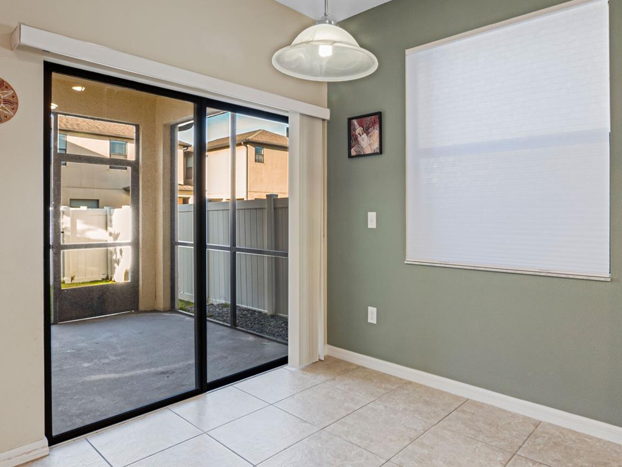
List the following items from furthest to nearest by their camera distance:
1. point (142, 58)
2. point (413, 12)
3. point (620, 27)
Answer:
point (413, 12) > point (142, 58) > point (620, 27)

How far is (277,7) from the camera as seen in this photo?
3.15 meters

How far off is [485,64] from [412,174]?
0.84 metres

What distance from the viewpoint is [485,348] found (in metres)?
2.64

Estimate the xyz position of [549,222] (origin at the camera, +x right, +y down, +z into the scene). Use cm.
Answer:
(133, -6, 232)

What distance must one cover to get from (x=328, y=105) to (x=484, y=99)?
1.33 metres

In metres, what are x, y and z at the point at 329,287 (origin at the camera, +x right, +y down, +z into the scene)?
(0.16, 0.43, 3.58)

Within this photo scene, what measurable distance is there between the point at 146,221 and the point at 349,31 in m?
2.06

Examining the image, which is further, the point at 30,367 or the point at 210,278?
the point at 210,278

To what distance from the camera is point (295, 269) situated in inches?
131

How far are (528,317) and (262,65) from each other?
238 cm

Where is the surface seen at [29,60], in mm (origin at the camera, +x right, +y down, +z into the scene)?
(-1307, -813, 2159)

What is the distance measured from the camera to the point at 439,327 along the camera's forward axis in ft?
9.41

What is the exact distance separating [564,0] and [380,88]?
1281mm

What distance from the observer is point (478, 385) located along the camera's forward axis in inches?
106

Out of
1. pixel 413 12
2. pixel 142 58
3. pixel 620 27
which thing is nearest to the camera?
pixel 620 27

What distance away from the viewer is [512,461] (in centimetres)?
203

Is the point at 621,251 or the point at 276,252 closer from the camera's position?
the point at 621,251

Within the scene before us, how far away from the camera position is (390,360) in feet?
10.4

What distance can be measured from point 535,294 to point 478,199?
644 mm

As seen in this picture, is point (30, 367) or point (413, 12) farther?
point (413, 12)

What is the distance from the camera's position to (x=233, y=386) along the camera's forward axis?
3.05 meters

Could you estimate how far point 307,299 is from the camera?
3.38 m
